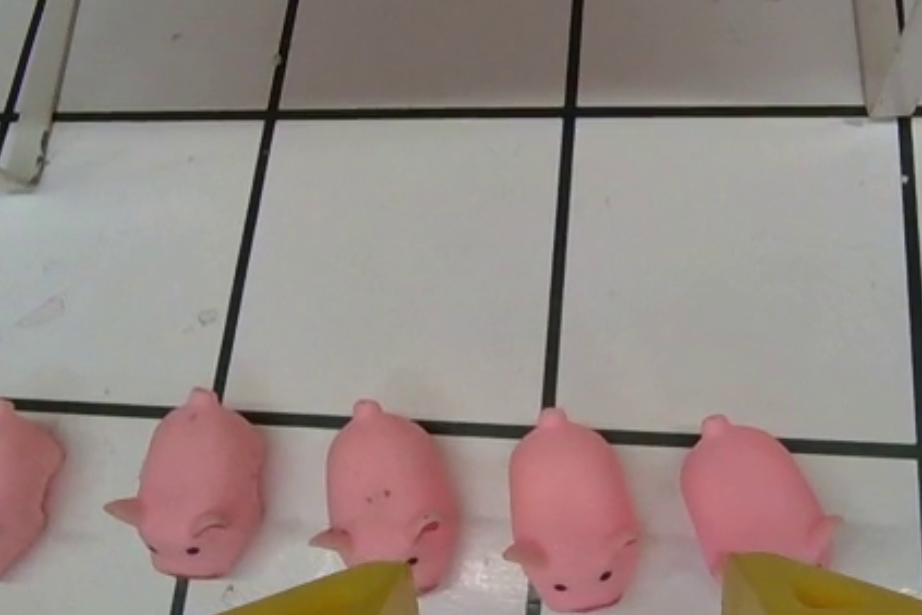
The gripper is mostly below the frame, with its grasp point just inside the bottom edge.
the pig at (197, 507) distance along gripper axis: 0.104 metres
the pig at (197, 507) horizontal offset from tool tip: 0.093 metres to the left
